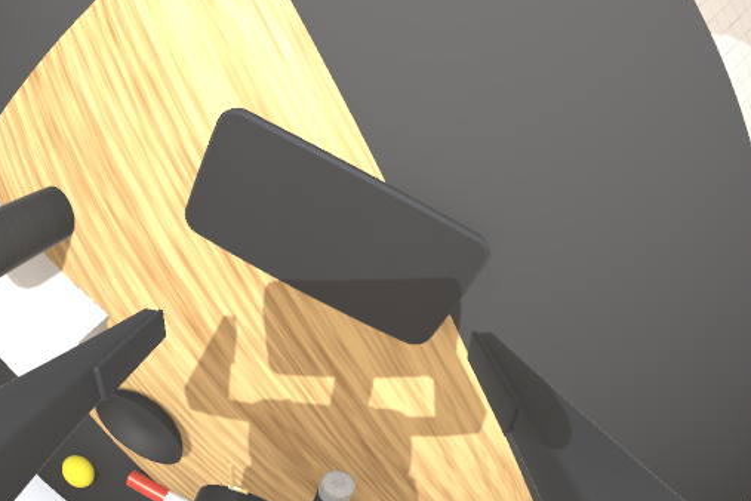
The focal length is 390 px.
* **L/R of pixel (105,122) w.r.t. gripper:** left
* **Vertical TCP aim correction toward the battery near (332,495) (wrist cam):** down
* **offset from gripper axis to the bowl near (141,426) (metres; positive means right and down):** (-0.172, +0.178)
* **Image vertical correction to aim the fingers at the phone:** up
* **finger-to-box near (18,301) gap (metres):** 0.246
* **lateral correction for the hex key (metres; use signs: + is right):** -0.095
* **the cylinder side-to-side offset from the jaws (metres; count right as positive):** -0.179
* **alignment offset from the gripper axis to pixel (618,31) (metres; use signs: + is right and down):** (+0.139, -0.113)
